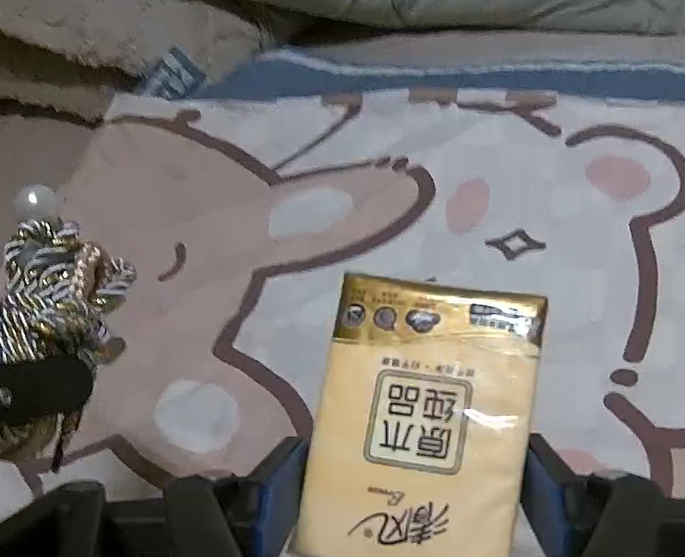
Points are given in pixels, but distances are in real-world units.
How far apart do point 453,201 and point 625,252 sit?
12.1cm

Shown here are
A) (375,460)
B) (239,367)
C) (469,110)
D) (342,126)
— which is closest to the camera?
(375,460)

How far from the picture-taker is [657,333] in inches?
11.95

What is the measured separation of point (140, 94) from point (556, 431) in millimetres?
535

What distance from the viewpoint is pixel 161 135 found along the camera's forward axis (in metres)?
0.54

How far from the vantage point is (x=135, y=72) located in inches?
24.73

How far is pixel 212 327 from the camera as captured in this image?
0.40 m

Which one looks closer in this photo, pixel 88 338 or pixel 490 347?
pixel 490 347

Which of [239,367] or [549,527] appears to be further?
[239,367]

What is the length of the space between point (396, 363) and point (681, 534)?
6.9cm

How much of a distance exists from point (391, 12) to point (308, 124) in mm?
202

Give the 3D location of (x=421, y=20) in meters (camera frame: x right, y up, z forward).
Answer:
(0.079, 0.278, 0.622)

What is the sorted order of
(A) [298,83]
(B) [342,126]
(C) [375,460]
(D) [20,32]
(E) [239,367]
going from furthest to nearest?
(D) [20,32], (A) [298,83], (B) [342,126], (E) [239,367], (C) [375,460]

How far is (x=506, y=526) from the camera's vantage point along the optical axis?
11.3 cm

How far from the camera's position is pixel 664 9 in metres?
0.52

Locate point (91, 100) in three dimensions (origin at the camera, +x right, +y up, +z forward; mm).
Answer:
(-299, 209, 668)

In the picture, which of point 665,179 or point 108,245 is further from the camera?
point 108,245

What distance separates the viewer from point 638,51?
0.51 meters

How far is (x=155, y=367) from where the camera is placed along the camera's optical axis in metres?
0.39

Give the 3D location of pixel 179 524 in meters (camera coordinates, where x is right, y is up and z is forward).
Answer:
(-0.024, -0.034, 0.080)

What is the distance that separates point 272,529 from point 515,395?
5.6 centimetres

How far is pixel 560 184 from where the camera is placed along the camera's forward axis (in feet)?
1.29

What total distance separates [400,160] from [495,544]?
36.3cm
